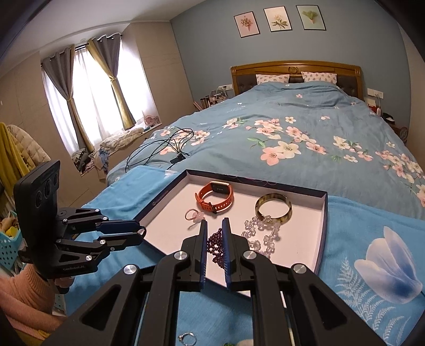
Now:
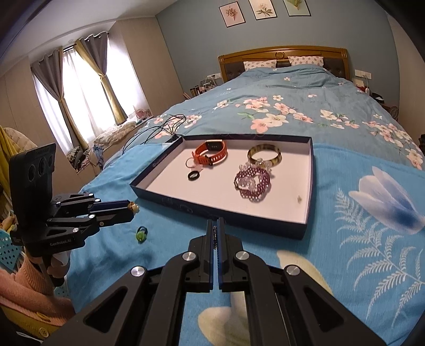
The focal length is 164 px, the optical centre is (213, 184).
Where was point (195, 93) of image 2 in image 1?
[205, 104]
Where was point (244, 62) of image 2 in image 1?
[257, 75]
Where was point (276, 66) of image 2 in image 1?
[289, 81]
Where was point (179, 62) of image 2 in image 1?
[191, 70]
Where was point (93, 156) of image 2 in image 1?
[98, 160]
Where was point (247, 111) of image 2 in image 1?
[257, 136]
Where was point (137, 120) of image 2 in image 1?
[145, 126]
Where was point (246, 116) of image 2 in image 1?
[256, 143]
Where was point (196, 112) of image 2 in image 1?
[204, 128]
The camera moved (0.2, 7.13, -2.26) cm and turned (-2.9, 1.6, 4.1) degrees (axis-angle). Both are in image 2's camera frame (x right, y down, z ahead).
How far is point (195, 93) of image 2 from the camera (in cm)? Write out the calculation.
Same point in image 1: (205, 104)
Lens distortion: too large to triangulate
Depth: about 226.2 cm
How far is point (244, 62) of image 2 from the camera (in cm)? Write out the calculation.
Same point in image 1: (257, 75)
Lens distortion: too large to triangulate
Depth: about 168.1 cm
